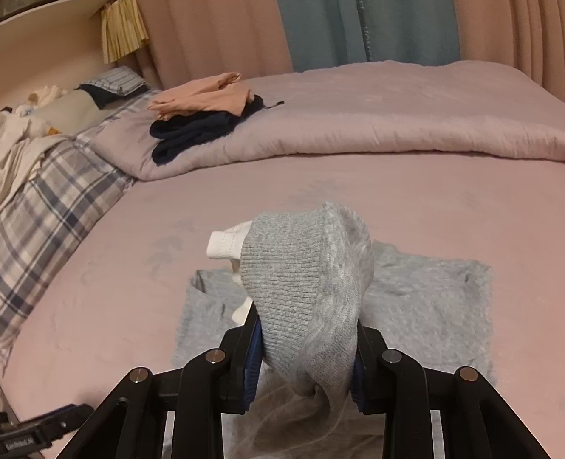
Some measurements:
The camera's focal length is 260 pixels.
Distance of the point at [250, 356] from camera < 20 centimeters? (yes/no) Yes
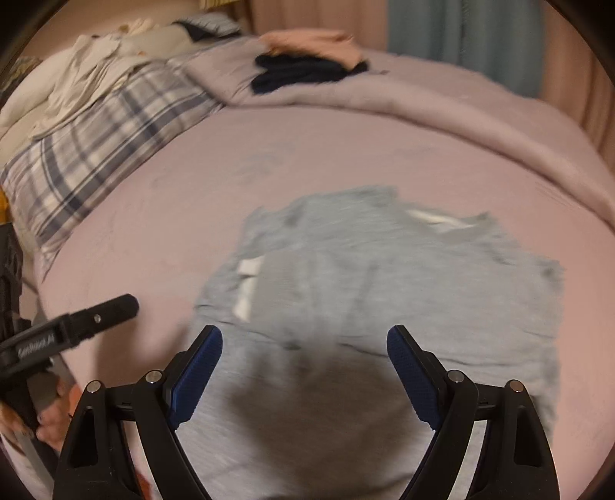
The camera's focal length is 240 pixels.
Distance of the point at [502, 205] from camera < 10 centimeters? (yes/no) No
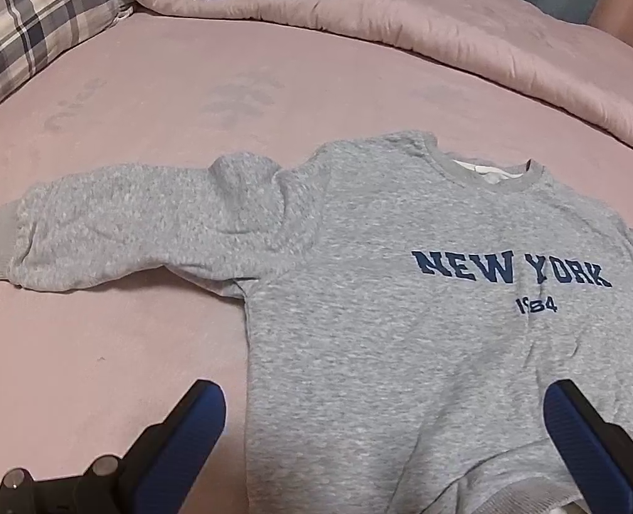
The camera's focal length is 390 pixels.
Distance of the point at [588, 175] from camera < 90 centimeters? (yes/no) Yes
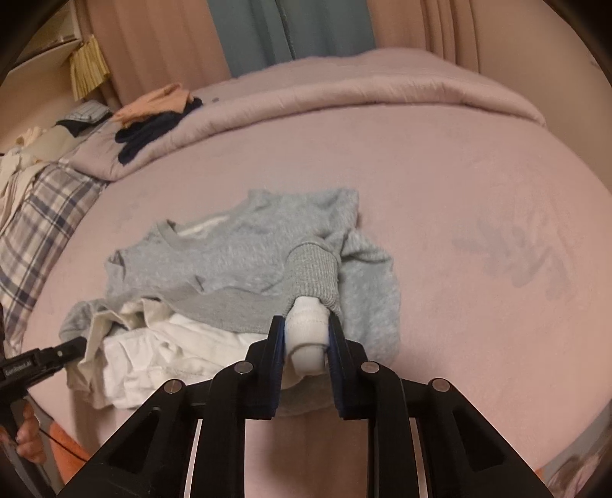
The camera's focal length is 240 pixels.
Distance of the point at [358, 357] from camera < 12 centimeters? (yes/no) Yes
